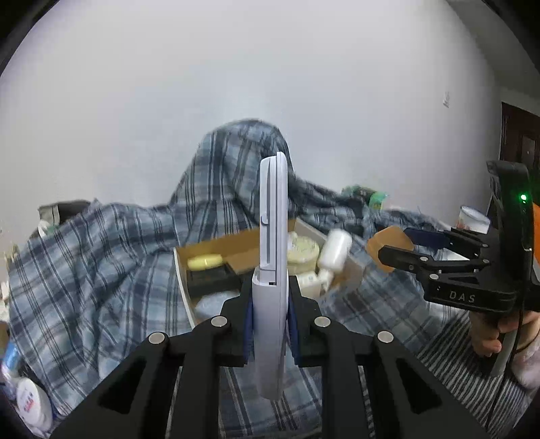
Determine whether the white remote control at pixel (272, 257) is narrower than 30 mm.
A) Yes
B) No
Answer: A)
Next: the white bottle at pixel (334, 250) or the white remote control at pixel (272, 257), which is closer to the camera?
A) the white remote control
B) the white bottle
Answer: A)
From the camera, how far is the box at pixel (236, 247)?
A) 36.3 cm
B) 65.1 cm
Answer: A)
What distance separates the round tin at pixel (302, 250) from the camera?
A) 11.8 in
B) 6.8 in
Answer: A)
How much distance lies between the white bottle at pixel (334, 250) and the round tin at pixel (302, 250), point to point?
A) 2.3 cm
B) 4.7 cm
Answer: B)
